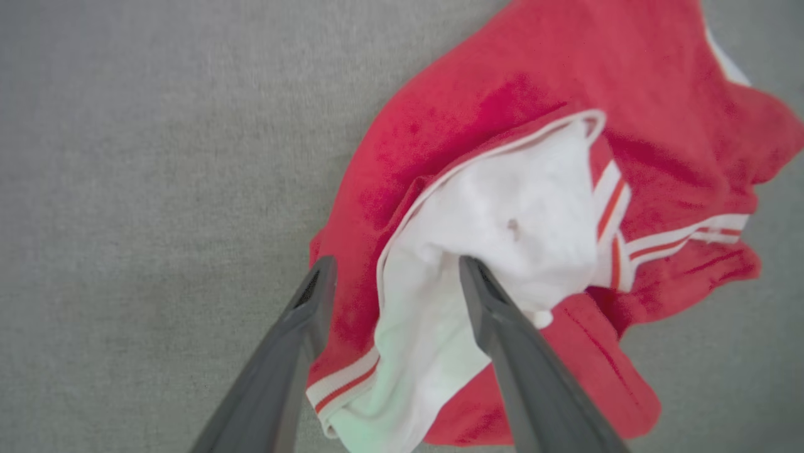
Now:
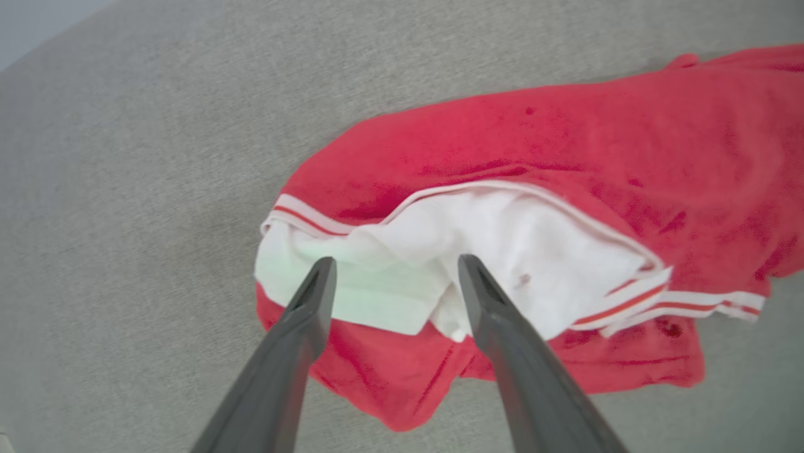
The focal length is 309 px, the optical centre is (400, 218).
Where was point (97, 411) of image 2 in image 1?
out of view
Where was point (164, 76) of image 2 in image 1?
out of view
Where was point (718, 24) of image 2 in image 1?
out of view
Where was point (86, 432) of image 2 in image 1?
out of view
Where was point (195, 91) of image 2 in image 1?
out of view
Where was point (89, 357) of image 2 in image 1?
out of view
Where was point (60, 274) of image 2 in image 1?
out of view
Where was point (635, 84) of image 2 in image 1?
out of view
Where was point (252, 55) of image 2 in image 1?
out of view
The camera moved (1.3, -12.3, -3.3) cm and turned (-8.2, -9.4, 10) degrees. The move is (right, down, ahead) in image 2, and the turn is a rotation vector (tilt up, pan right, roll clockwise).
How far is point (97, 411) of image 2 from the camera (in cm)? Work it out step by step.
In image 1: out of view, so can't triangulate
Estimated depth ~ 22.1 cm
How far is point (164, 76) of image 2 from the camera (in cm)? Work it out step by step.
In image 1: out of view, so can't triangulate
Estimated depth ~ 23.1 cm
